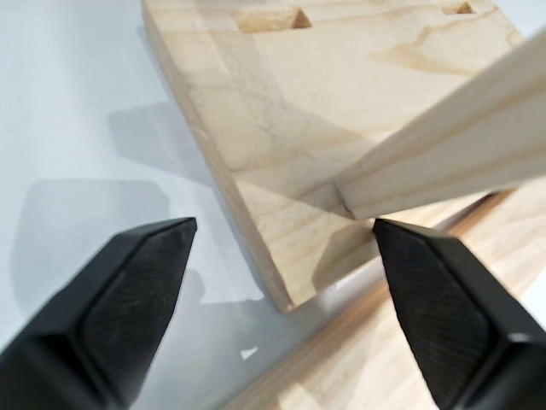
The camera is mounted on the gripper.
Query: 40 millimetres: is the white table at [52, 86] farther than that from the camera? Write 1 for yes and 0 for no.
Result: 1
Query: Could you figure out which of the seat board at [281, 111] and the surface at [414, 193] is farther away?
Result: I'd go with the seat board at [281, 111].
Query: Looking at this photo, what's the depth of the surface at [20, 249]? Roughly is fine.
Result: The camera is 92 millimetres from the surface at [20, 249].
Query: How far does the surface at [345, 382] lie from the point of view of this shot? Roughly is fine.
Result: 99 millimetres, roughly.
Query: Is the camera closer to the surface at [502, 219] than to the surface at [287, 286]? Write 1 for yes and 0 for no.
Result: 0
Query: Find the distance between the white table at [52, 86] and the seat board at [281, 111]. Roughly is fine.
Result: That's roughly 100 millimetres.
